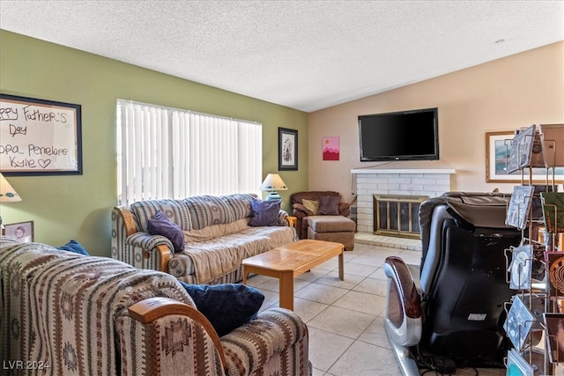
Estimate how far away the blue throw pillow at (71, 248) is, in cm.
173.8
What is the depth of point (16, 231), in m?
2.75
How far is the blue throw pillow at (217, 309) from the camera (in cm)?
131.4
